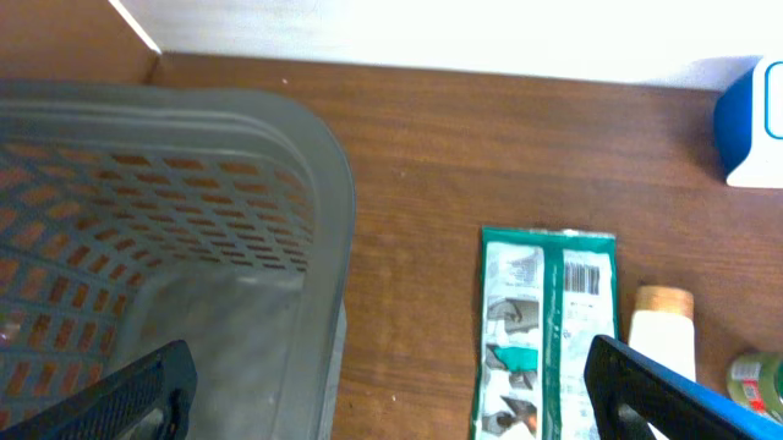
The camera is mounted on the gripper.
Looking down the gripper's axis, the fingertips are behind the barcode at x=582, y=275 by 279 mm.
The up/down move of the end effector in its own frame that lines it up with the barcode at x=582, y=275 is 163 mm down.
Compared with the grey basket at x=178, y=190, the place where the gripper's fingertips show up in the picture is lower.
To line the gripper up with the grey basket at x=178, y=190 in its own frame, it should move 148 mm to the left and 29 mm down.
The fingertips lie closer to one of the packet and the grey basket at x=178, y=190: the grey basket.
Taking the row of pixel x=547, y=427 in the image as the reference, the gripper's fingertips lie above it.
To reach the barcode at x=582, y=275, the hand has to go right.
